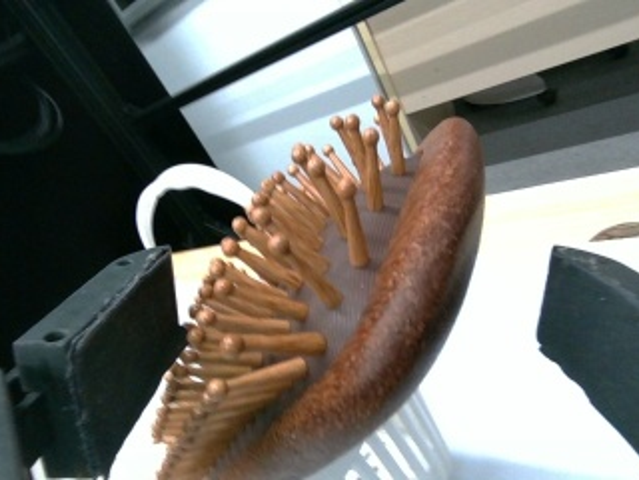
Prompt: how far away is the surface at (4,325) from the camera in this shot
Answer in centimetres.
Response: Approx. 116.6 cm.

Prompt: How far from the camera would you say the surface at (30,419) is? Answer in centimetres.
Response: Approx. 6.1 cm.

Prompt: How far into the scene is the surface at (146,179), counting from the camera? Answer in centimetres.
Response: Approx. 144.7 cm.

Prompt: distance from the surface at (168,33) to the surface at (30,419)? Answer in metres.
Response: Approx. 1.567 m.

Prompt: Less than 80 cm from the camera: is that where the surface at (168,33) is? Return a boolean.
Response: False

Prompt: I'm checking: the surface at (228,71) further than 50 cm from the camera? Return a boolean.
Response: True

